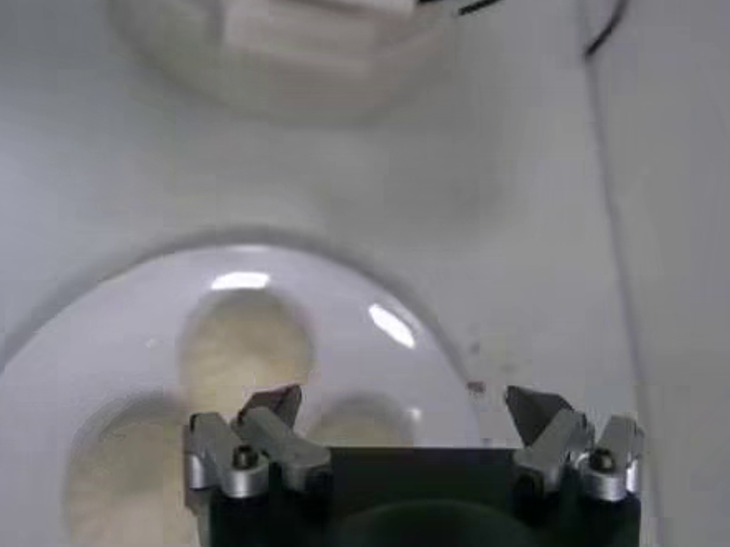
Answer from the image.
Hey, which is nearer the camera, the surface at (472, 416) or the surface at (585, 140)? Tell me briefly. The nearer one is the surface at (472, 416).
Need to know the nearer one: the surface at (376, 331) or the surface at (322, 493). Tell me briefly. The surface at (322, 493), I think.
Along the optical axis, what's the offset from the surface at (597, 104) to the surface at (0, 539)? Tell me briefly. Approximately -155 millimetres.
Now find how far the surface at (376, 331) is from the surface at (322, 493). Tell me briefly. That's roughly 228 millimetres.
